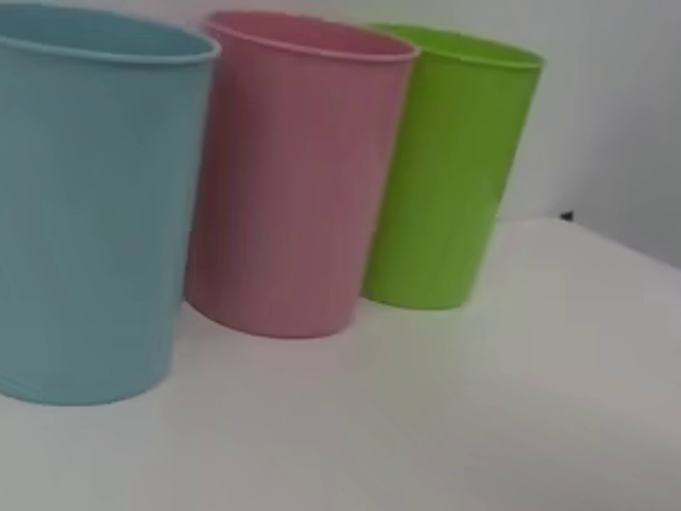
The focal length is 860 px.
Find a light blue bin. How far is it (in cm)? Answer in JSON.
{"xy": [73, 169], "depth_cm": 47.7}
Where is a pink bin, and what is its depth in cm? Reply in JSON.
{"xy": [297, 140], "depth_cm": 60.7}
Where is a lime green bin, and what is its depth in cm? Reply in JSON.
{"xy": [461, 125], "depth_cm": 69.3}
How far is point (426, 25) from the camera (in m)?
0.82
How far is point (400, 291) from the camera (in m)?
0.77
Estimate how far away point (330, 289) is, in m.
0.68
